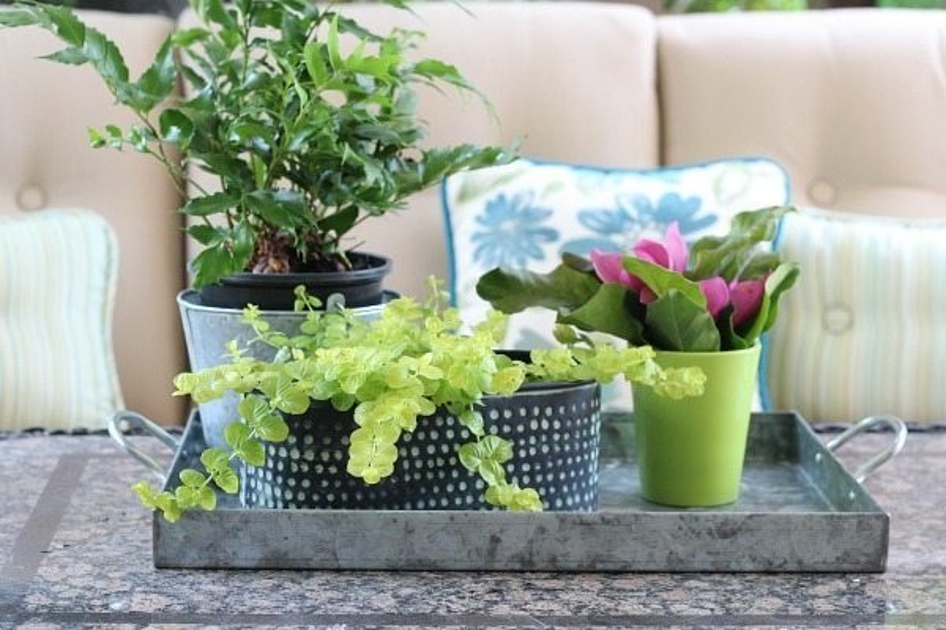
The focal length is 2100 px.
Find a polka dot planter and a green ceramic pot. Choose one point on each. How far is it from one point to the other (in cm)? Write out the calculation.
Polka dot planter: at (434, 459), depth ≈ 150.8 cm
Green ceramic pot: at (697, 432), depth ≈ 161.1 cm
Difference in the image plane ≈ 20.0 cm
Depth difference = 161.1 − 150.8 = 10.3 cm
Straight-line distance = √(difference in the image plane² + depth difference²) = √(20.0² + 10.3²) = 22.5 cm
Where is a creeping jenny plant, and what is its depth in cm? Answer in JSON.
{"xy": [390, 389], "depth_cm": 147.8}
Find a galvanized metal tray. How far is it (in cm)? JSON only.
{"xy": [604, 539], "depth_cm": 147.9}
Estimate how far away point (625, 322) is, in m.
1.623
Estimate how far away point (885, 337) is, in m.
2.583
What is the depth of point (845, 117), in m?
2.721
